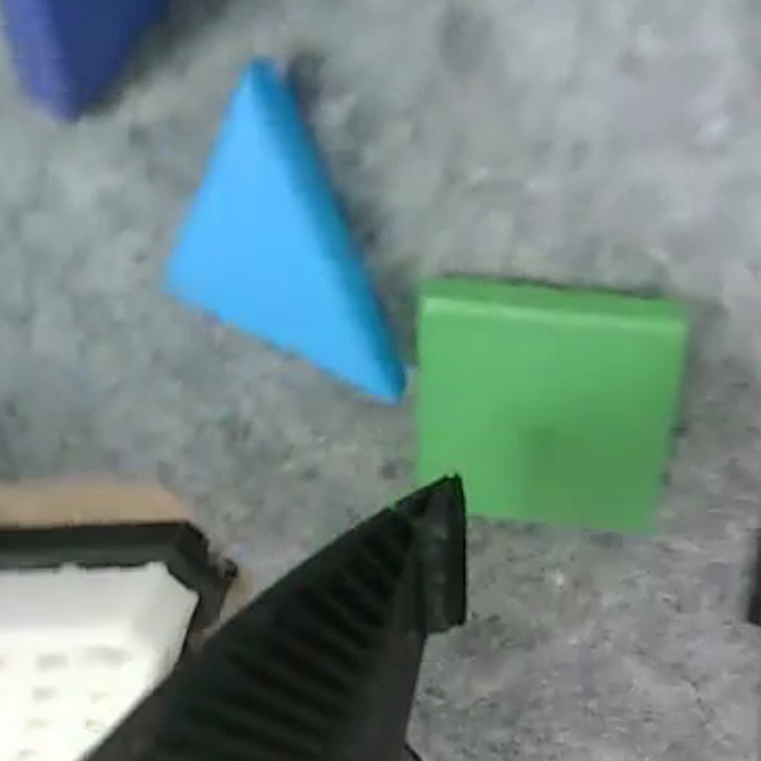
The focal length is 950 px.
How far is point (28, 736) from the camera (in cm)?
16.4
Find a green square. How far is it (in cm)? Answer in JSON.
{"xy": [548, 403], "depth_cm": 13.1}
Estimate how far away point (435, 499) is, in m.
0.116
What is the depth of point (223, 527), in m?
0.158
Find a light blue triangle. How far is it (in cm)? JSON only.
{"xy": [281, 244], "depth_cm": 12.1}
